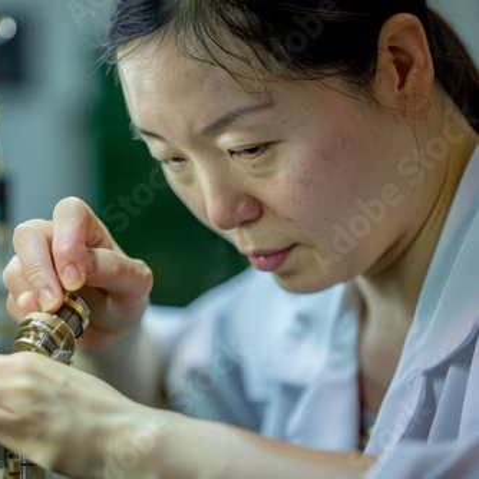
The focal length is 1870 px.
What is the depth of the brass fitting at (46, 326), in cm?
72.6
